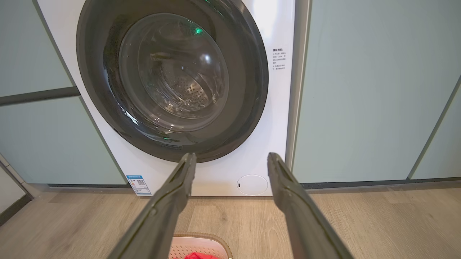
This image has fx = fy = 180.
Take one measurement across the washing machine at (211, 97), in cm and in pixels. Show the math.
True span ≈ 61.3 cm
Edge pixels: (82, 97), (289, 97)
Span in pixels = 289 - 82 = 207 px
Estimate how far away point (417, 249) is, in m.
0.488
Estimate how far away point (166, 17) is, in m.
0.415
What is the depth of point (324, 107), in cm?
51.0
